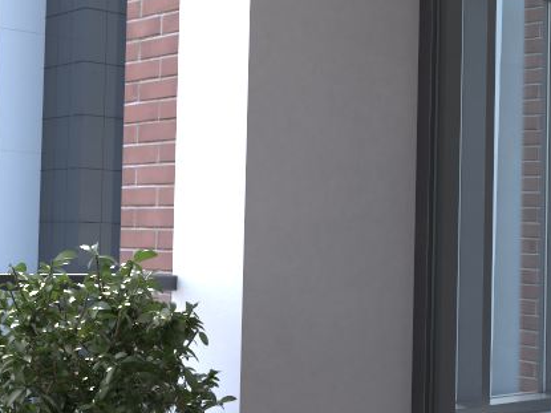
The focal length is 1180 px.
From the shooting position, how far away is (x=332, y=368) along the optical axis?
12.6 feet

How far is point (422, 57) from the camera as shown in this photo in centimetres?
413

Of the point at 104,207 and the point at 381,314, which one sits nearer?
the point at 381,314

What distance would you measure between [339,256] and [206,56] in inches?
30.8

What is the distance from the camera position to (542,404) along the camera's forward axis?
3.75 m

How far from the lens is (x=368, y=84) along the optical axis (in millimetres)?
3971

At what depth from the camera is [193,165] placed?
149 inches

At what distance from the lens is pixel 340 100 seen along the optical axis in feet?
12.7

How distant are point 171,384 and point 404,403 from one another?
146cm

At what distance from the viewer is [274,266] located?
3675 mm

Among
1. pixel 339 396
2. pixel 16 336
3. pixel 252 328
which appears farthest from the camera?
pixel 339 396

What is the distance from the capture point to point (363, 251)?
395 cm

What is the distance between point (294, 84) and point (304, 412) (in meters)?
1.04

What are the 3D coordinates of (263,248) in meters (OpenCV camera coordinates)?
(-0.04, 0.13, 3.64)

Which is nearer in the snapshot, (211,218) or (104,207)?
(211,218)

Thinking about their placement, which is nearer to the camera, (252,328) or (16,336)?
(16,336)

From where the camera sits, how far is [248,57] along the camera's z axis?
361 cm

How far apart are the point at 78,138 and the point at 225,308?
60599 mm

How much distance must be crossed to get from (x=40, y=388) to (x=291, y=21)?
4.92 feet

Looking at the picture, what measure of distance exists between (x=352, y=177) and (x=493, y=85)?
1.82 feet

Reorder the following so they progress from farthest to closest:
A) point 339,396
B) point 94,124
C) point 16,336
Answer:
point 94,124
point 339,396
point 16,336

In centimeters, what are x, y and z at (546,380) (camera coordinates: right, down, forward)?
(84, 54, 374)

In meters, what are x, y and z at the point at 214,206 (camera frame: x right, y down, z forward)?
(-0.19, 0.00, 3.70)
